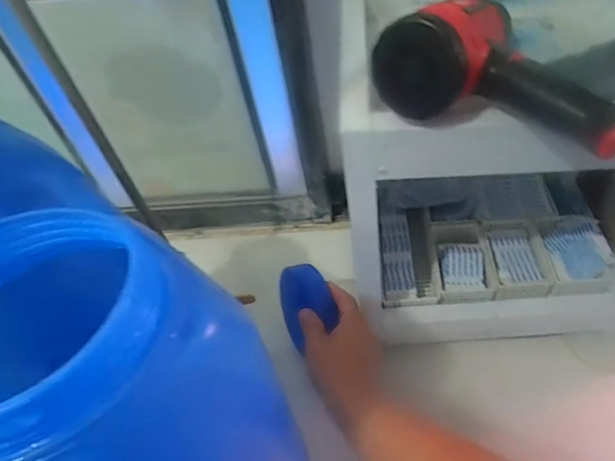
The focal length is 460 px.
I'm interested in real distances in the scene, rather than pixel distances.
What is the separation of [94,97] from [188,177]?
16.1 centimetres

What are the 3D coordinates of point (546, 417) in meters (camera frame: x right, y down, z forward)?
(0.298, 0.235, 0.512)

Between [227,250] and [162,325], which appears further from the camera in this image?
[227,250]

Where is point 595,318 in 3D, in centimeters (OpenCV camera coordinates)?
(38.4, 11.7, 54.2)

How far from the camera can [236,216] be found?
0.825 m

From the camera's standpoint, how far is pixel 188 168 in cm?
76.0

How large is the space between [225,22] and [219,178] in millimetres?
246

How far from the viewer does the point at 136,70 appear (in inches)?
25.60

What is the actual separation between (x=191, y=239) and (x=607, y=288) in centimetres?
64.1

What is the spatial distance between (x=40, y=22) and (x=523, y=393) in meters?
0.720

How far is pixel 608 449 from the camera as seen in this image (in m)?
0.468

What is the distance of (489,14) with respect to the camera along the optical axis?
37.2cm

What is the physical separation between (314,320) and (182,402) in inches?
10.85

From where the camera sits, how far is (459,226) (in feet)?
2.130

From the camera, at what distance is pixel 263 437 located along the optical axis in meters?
0.342

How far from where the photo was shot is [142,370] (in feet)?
0.676

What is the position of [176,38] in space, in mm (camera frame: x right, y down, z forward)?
(-152, -233, 620)

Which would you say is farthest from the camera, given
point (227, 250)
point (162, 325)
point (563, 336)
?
point (227, 250)

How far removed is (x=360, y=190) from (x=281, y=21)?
0.276 metres

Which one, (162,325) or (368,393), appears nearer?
(162,325)

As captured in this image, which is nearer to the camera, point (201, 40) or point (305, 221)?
point (201, 40)

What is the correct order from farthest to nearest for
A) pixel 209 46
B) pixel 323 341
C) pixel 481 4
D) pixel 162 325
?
pixel 209 46, pixel 323 341, pixel 481 4, pixel 162 325

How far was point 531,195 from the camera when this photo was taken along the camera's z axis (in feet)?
2.137
